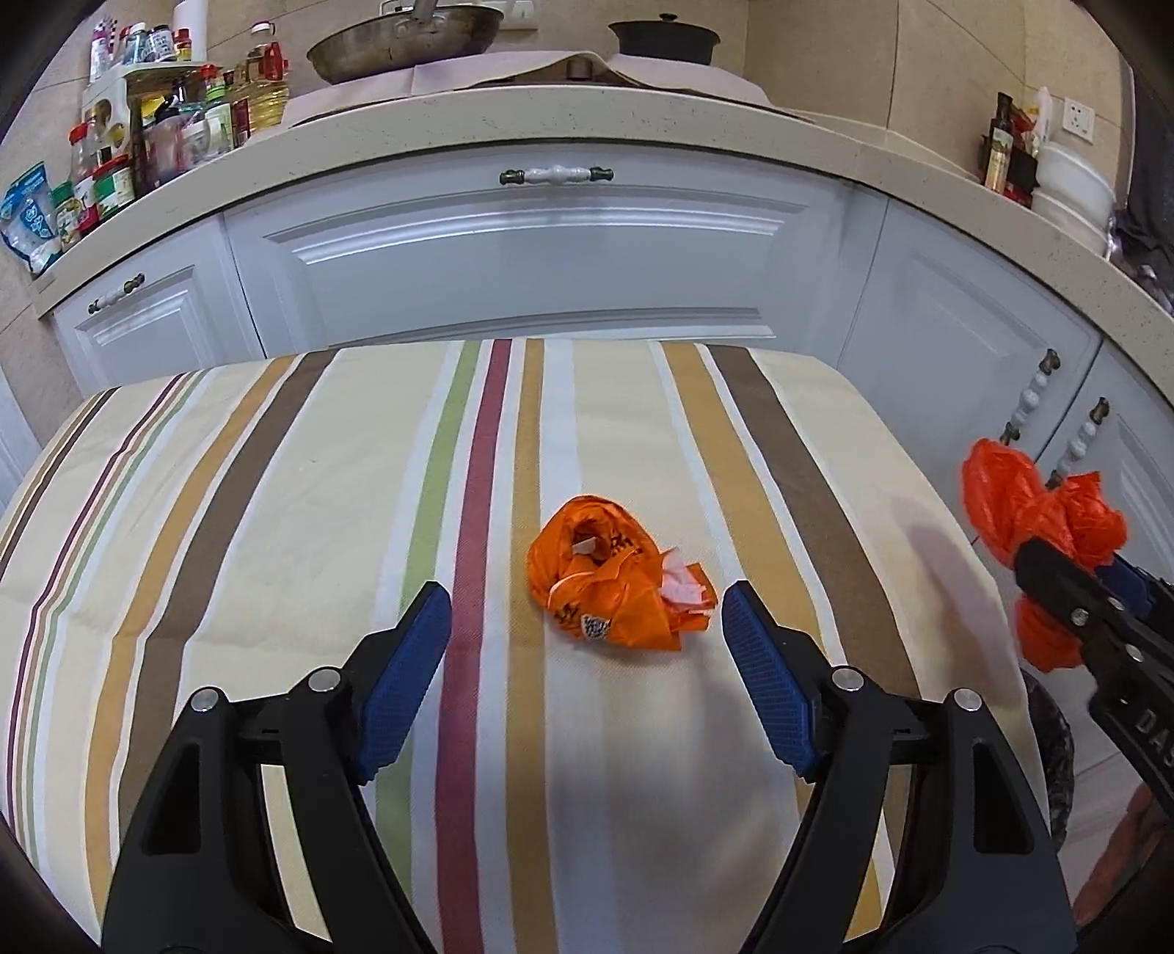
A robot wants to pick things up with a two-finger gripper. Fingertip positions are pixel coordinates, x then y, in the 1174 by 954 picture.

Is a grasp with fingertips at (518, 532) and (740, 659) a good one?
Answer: Yes

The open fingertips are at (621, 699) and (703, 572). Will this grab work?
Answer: Yes

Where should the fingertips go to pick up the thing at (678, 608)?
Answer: [[484, 578], [745, 611]]

